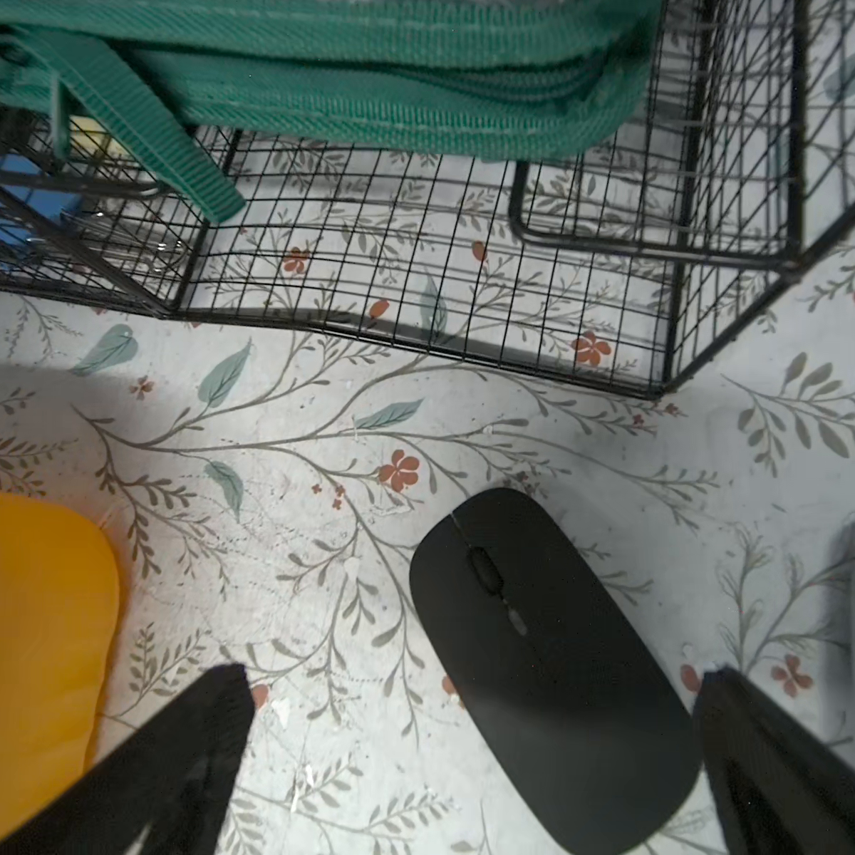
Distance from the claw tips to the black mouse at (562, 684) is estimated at seven centimetres.
